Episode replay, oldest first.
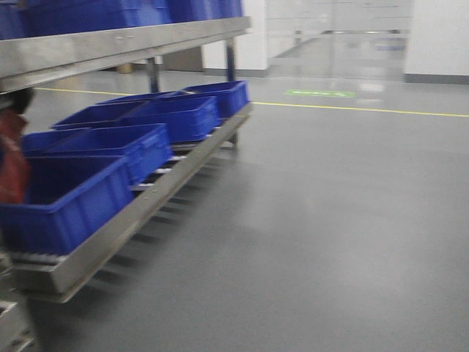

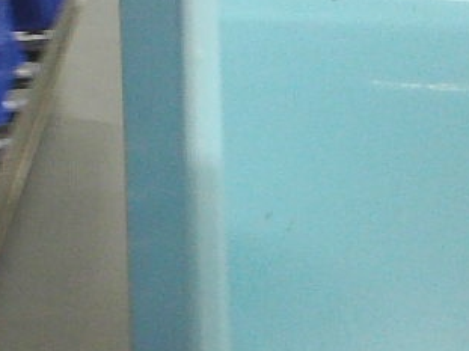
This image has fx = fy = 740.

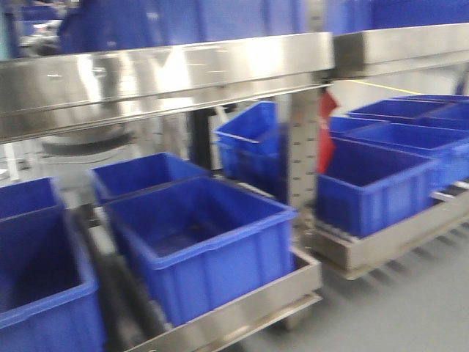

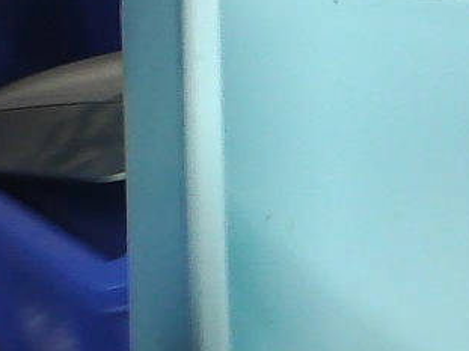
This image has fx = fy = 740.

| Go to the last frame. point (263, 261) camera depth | 19.9cm. |
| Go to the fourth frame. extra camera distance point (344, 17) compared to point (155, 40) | 7.7cm. |
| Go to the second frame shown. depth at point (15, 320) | 144.3cm. |
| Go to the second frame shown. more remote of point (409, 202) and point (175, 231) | Point (409, 202). |
